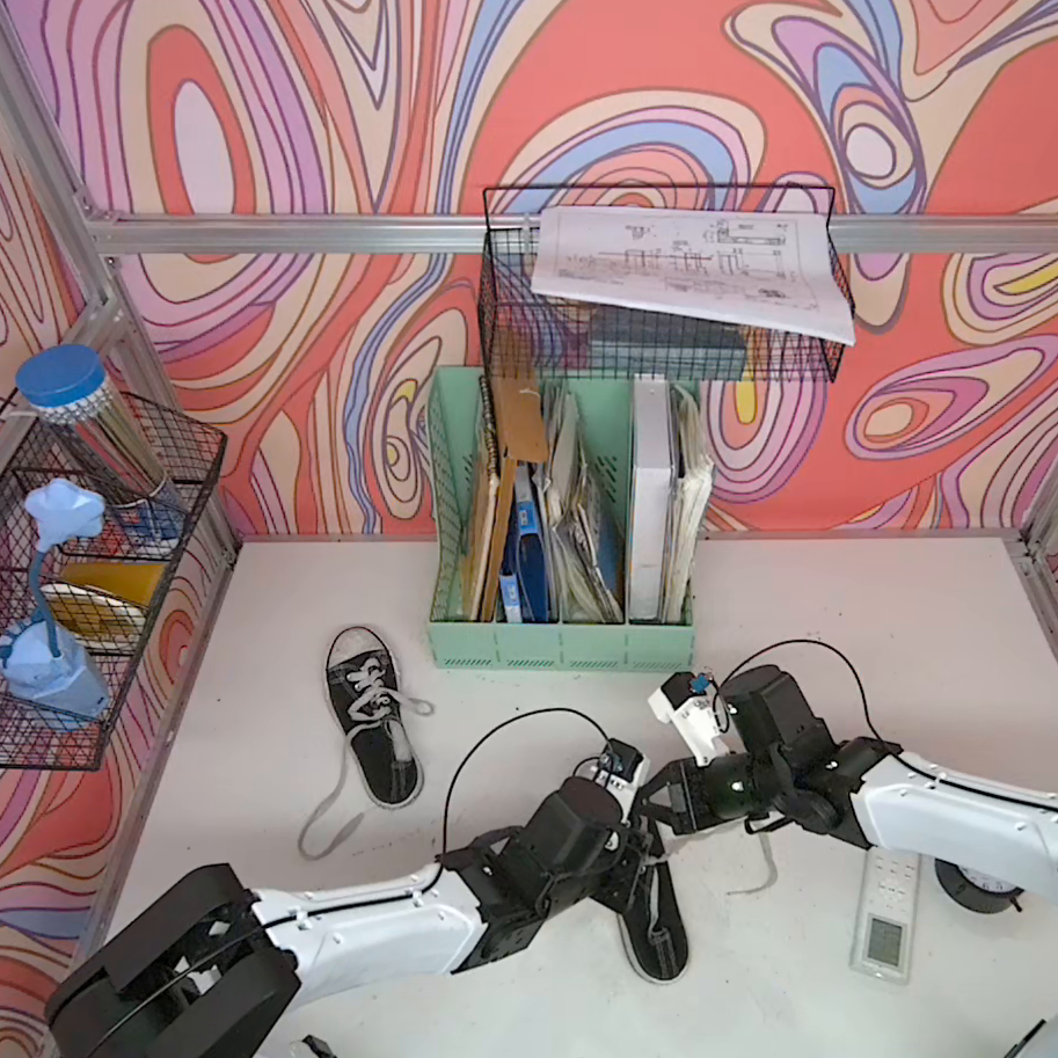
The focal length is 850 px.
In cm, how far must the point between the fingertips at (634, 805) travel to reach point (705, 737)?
11.4
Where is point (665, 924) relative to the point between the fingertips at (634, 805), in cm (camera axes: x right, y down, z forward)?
3.0, 11.4, -1.7
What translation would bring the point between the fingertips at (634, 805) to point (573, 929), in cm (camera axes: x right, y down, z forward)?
-6.3, 13.1, 1.5
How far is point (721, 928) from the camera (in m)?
0.88
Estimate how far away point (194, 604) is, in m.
1.19
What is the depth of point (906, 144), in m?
0.87
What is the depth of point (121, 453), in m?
0.77
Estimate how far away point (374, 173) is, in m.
0.89
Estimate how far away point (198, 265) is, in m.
0.95
